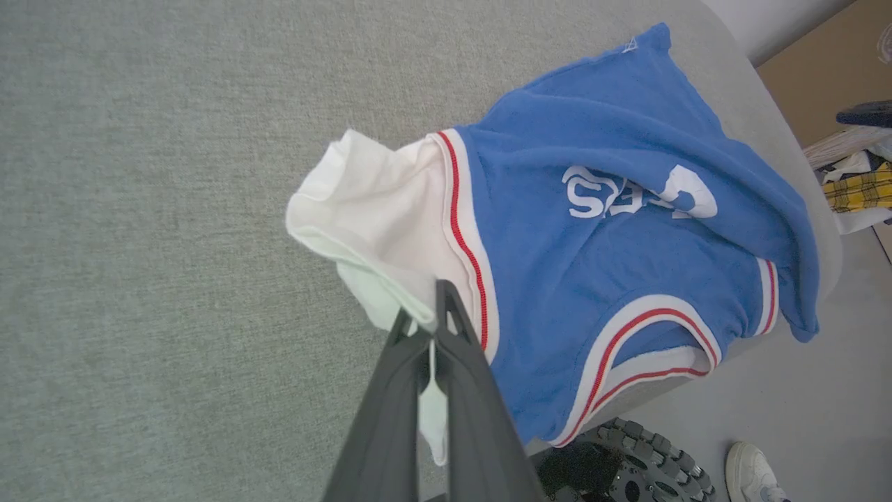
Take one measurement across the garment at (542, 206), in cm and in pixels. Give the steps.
Physical size ≈ 20.7 cm
Opposite edges: (497, 101), (620, 390)
Size in pixels = √((620 − 497)² + (390 − 101)²) = 314 px
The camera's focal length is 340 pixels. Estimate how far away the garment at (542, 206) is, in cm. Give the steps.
Distance = focal length × physical size ÷ size in pixels = 340 × 20.7 ÷ 314 = 22.4 cm
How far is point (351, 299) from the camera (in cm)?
16.0
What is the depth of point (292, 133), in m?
0.16
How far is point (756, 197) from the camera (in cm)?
25.5
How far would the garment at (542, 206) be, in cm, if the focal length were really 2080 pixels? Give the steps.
Distance = focal length × physical size ÷ size in pixels = 2080 × 20.7 ÷ 314 = 137.1 cm
